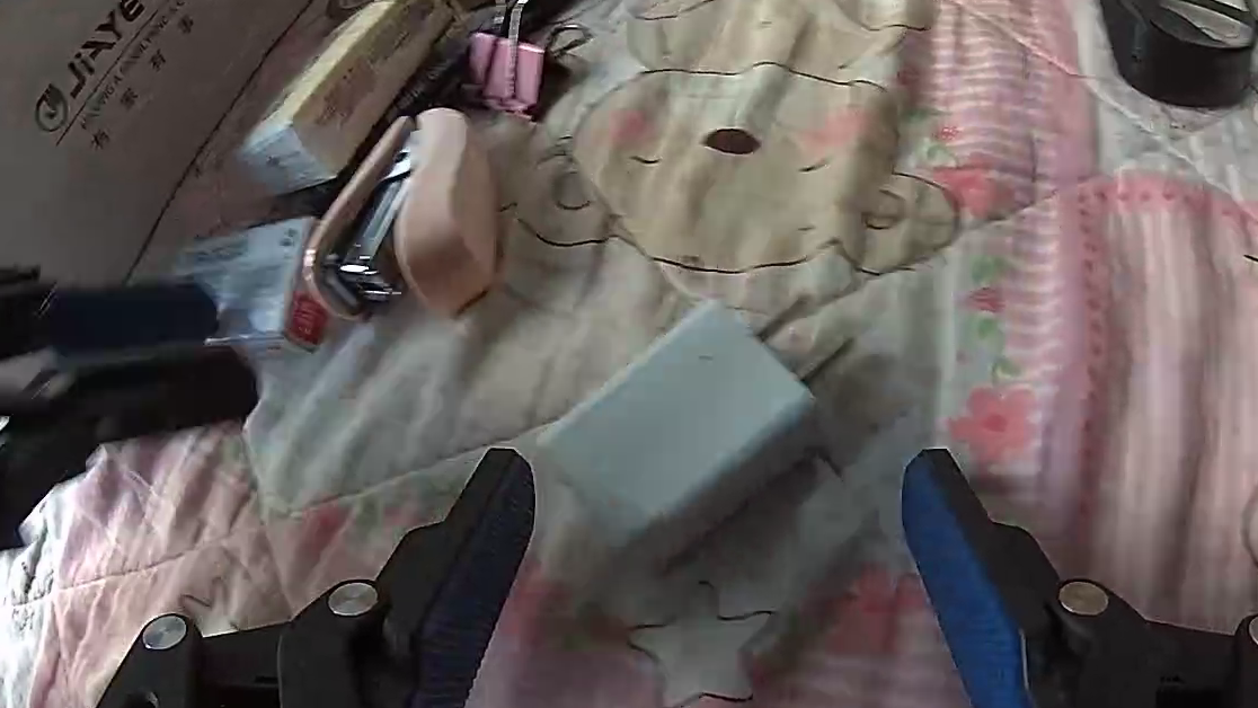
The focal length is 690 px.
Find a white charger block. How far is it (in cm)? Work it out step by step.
Position in the image: (689, 435)
Edge pixels: (583, 510), (777, 359)
Size in the image = √((777 - 583)² + (510 - 359)²) = 246 px
Real size ≈ 4.2 cm
Distance = focal length × real size / size in the image = 690 × 4.2 / 246 = 11.8 cm
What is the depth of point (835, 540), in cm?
11.7
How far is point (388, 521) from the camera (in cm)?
13.4
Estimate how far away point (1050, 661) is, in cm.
6.4
